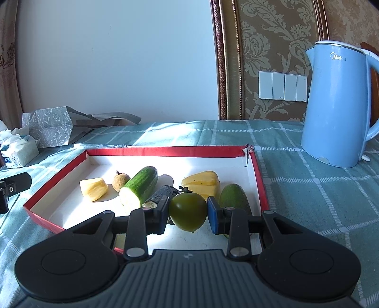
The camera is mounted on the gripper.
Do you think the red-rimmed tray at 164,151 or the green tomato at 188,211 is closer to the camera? I'd say the green tomato.
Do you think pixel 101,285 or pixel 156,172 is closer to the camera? I'd say pixel 101,285.
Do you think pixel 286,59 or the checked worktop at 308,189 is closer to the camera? I'd say the checked worktop at 308,189.
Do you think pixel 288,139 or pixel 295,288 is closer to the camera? I'd say pixel 295,288.
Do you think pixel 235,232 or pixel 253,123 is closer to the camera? I'd say pixel 235,232.
